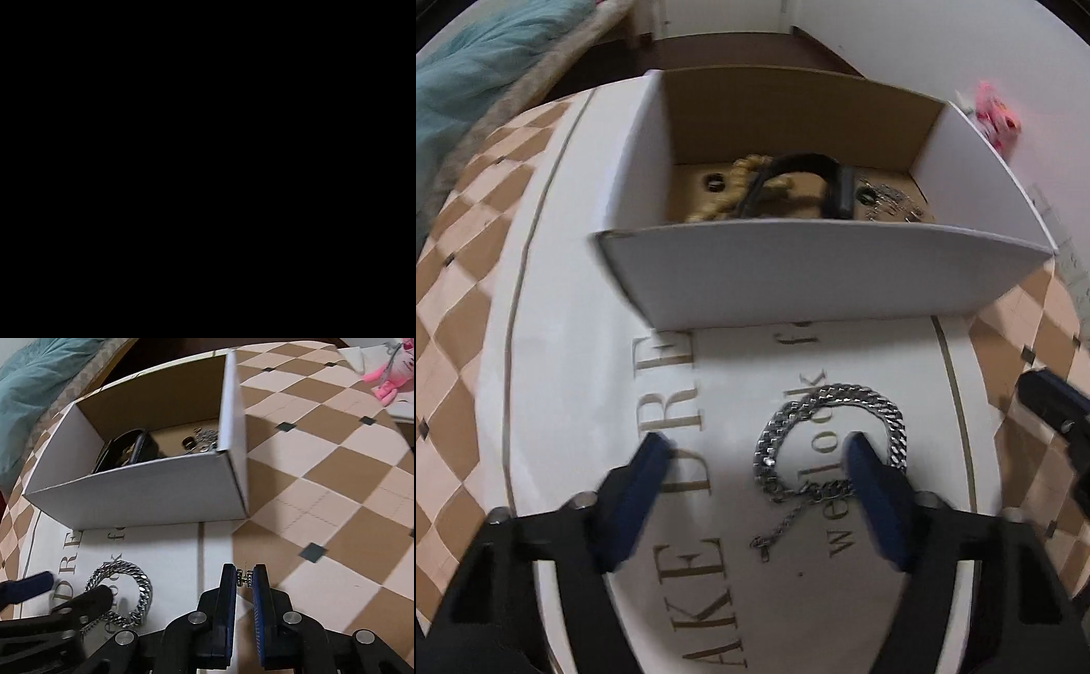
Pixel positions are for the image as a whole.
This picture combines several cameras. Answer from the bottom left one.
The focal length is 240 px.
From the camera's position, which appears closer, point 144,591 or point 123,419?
point 144,591

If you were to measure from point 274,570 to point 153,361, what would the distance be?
182.9 centimetres

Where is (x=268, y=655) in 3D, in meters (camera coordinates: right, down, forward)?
(0.018, 0.048, 0.063)

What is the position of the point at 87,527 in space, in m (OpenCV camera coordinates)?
(-0.113, 0.019, 0.201)

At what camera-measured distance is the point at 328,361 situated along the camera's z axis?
244 mm

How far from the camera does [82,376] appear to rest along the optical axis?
574 mm

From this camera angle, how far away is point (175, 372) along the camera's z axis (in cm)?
18.6

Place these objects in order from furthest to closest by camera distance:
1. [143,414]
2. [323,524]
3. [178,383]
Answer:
[143,414] > [178,383] > [323,524]

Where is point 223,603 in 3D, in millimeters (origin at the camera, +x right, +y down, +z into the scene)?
(6, 38, 87)

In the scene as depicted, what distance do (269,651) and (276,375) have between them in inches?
11.24

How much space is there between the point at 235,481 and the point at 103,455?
0.139 m

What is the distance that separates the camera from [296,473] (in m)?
0.172

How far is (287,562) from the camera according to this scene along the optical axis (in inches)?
5.57

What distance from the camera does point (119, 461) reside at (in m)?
0.220

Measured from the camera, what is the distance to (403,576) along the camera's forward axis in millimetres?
108

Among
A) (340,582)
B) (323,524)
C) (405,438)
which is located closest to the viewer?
(340,582)

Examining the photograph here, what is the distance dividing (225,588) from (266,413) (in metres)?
0.181

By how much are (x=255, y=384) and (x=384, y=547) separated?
221 millimetres

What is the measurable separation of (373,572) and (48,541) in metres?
0.302

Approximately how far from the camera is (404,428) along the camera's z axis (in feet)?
1.563

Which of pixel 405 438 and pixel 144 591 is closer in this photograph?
pixel 144 591

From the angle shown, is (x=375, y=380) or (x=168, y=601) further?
(x=375, y=380)

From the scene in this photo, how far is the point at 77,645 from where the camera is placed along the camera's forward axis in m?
0.084
